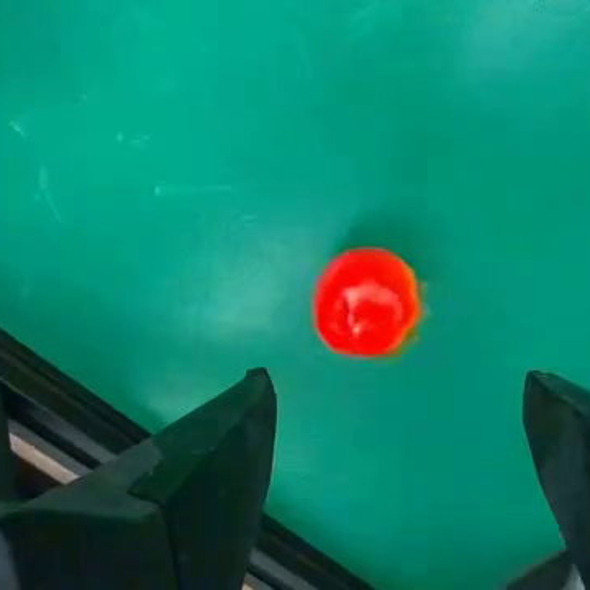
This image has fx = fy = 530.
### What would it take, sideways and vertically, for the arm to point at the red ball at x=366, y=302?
Depth aside, aligning with the red ball at x=366, y=302 needs a move of 0.7 cm to the left and 0.5 cm up.

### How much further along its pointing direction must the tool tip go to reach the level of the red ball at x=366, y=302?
Ignoring sideways offset, the red ball at x=366, y=302 is ahead of the fingertips along the approach axis by 4.1 cm.

